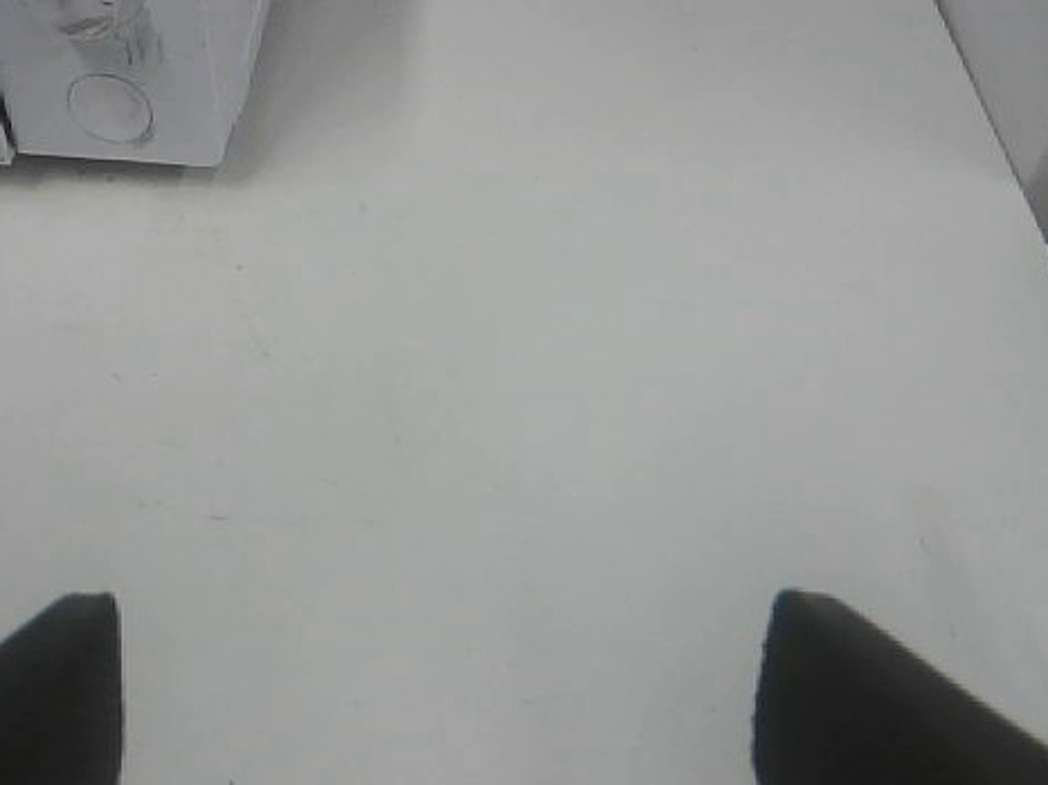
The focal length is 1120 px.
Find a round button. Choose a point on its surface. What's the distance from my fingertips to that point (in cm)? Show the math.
Where the fingertips would meet: pixel (447, 673), depth ≈ 12.0 cm
Round button: pixel (109, 104), depth ≈ 48.9 cm
Forward = object depth - fingertip depth = 48.9 - 12.0 = 36.9 cm
Right of the fingertips ≈ -14.6 cm
Down from the fingertips ≈ -15.1 cm
Total distance = √(forward² + right² + down²) = √(36.9² + (-14.6)² + (-15.1)²) = 42.5 cm
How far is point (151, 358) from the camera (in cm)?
46.1
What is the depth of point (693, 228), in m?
0.53
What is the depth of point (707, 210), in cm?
54.2
